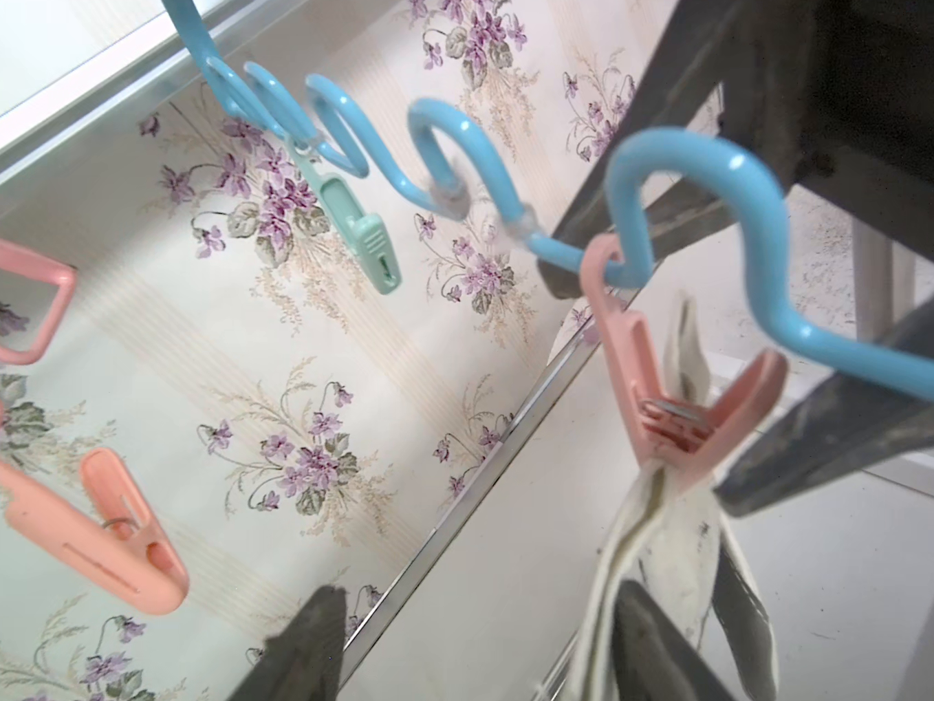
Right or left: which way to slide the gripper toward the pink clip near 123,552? left
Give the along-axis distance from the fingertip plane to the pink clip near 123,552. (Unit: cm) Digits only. 4.2
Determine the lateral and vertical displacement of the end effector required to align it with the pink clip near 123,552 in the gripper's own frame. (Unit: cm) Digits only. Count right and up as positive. -11.4, -3.6
